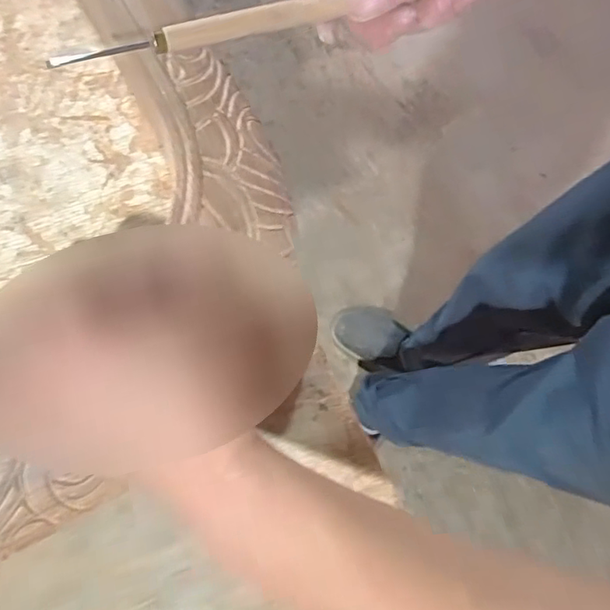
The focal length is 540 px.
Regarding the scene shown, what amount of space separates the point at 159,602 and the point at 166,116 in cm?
28.1

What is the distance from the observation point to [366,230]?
133.8 centimetres

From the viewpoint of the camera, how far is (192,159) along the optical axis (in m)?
0.313

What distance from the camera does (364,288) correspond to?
4.235ft

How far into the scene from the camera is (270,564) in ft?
0.744

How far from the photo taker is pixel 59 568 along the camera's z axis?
11.64 inches

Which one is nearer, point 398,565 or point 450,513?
point 398,565

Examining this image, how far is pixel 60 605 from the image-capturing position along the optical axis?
0.960 feet

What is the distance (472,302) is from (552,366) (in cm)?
20.0

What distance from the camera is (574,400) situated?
595mm

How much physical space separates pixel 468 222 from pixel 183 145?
1215 mm

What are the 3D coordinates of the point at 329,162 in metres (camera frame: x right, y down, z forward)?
(0.049, -0.349, 1.316)

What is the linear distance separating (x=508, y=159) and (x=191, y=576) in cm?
139.6

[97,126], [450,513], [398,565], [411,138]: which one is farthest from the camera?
[411,138]

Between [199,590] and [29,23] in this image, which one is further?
[29,23]

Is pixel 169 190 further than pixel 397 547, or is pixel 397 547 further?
pixel 169 190

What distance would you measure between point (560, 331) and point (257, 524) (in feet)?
2.318

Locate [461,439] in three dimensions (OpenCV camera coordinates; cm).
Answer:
(18.1, 16.0, 72.7)

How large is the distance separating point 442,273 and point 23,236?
1160 millimetres

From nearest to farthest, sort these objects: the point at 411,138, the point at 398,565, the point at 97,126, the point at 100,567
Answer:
the point at 398,565 → the point at 100,567 → the point at 97,126 → the point at 411,138

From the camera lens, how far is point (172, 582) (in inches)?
12.18

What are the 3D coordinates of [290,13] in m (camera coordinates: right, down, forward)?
(-0.008, -0.150, 0.270)

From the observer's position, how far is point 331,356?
121.3 centimetres
